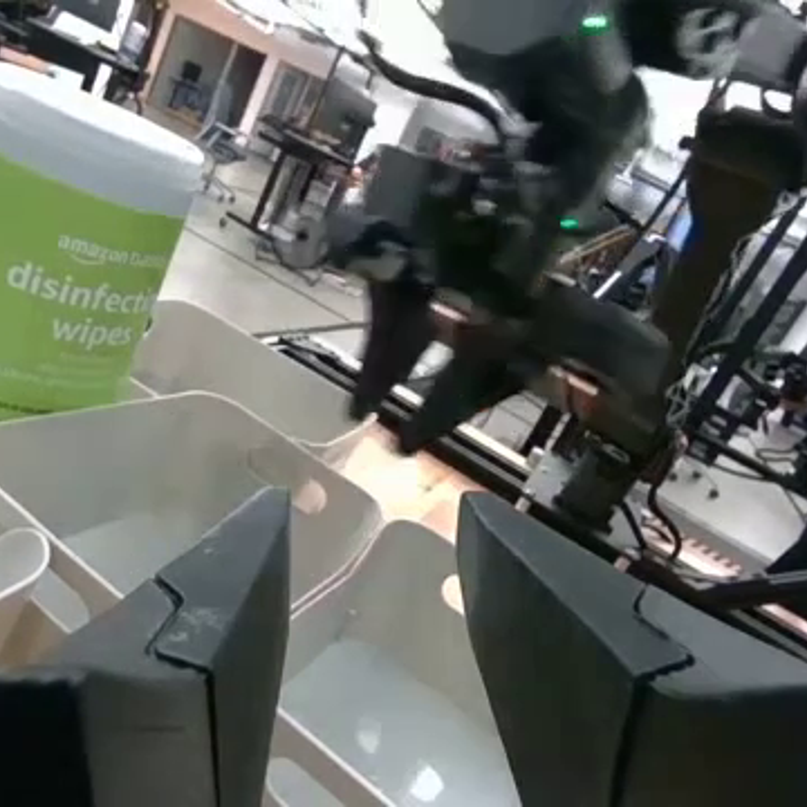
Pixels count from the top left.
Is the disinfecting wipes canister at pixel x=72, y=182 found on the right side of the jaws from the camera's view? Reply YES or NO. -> NO
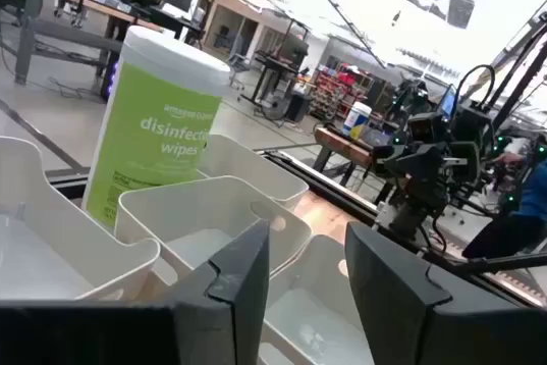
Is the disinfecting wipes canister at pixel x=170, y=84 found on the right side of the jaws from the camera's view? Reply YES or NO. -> NO
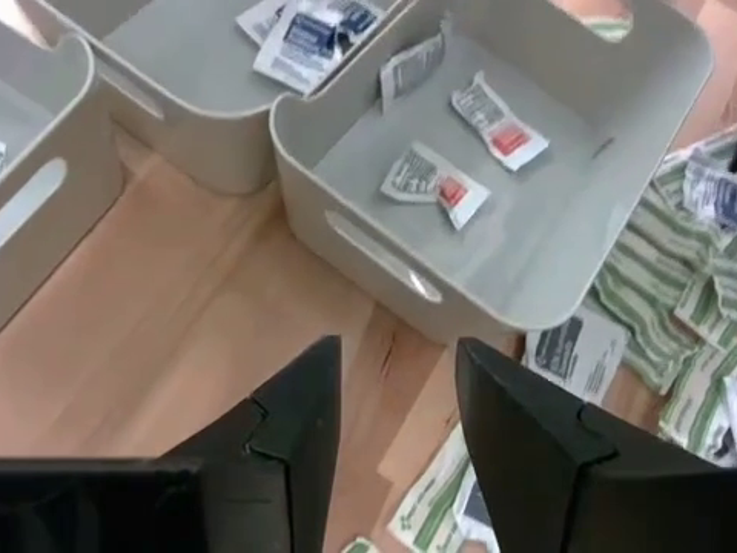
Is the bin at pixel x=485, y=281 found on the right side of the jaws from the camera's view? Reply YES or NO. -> YES
